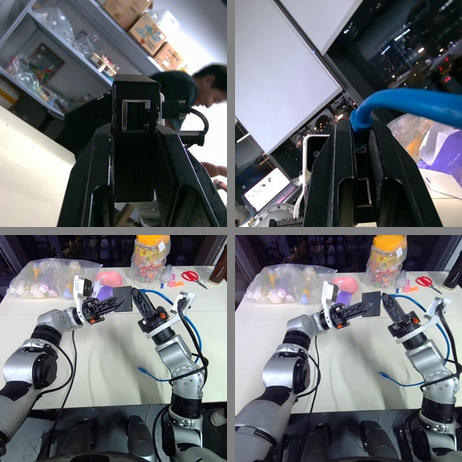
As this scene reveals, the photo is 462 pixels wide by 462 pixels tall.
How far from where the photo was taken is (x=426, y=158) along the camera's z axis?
35.8cm

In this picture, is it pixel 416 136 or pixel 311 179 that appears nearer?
pixel 311 179

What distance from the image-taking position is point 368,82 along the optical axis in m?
1.162

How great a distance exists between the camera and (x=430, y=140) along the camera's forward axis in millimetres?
364

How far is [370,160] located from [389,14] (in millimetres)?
1074

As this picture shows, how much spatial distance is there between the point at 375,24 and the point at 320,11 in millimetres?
324

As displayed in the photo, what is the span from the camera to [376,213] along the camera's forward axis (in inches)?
2.78

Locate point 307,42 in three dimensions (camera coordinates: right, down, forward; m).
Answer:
(-0.216, -0.370, 0.969)

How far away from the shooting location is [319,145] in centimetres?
21.1

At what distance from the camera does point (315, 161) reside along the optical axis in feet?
0.226

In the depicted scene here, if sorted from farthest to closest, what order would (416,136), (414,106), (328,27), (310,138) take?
(328,27)
(416,136)
(310,138)
(414,106)

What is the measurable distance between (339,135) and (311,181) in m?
0.021

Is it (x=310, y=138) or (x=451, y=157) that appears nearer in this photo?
(x=310, y=138)

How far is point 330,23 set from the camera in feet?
2.894

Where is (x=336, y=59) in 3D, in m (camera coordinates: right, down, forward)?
(-0.070, -0.302, 1.042)

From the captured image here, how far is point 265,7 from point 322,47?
1.247ft

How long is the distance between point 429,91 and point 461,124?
1.2cm

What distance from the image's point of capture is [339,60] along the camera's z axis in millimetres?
1057

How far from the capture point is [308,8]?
888mm

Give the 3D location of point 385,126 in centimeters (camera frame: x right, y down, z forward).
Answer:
(1.6, 0.6, 8.0)

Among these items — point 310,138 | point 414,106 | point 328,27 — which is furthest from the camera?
point 328,27

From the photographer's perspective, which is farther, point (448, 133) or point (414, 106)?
point (448, 133)

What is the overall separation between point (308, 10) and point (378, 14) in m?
0.371
